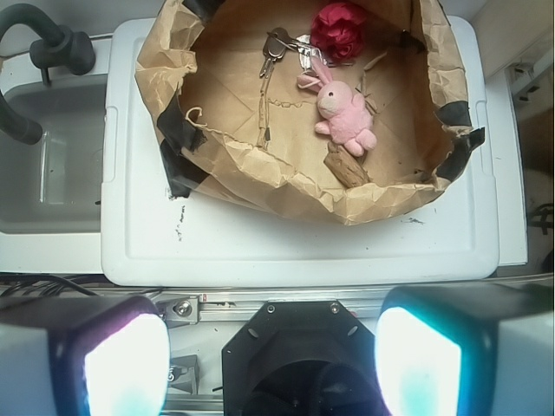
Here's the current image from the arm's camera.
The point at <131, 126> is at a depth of 29.9 centimeters.
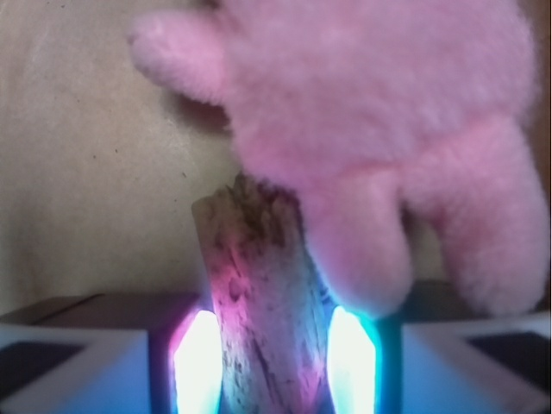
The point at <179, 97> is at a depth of 4.7 centimeters.
